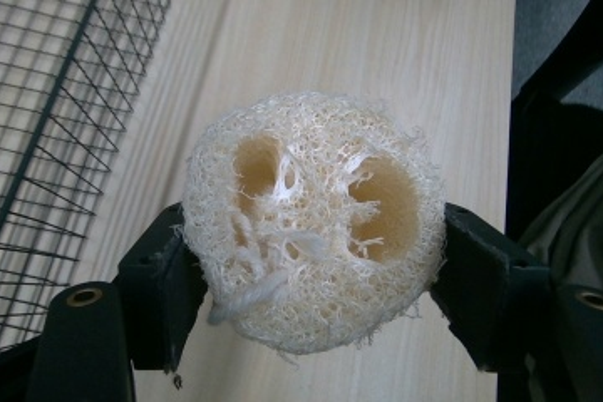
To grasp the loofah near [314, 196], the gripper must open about 5.9 centimetres.
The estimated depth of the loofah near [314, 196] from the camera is 8.0 centimetres.
